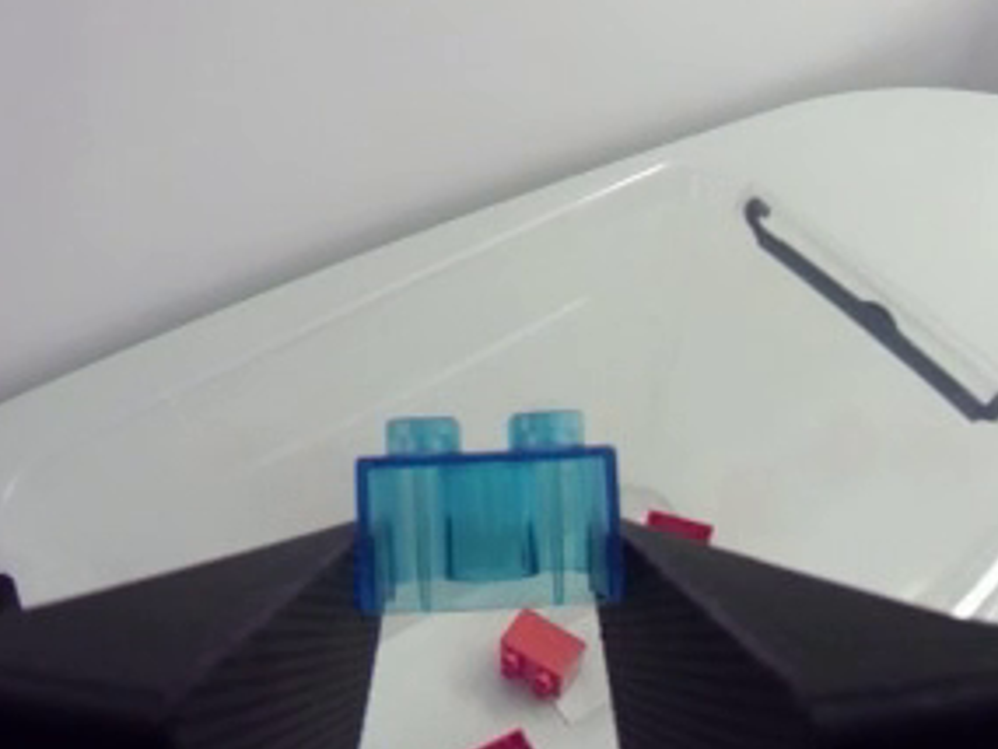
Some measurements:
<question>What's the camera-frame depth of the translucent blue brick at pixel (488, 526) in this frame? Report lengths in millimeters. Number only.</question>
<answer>95</answer>
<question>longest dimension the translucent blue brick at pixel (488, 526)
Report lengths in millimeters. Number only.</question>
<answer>32</answer>
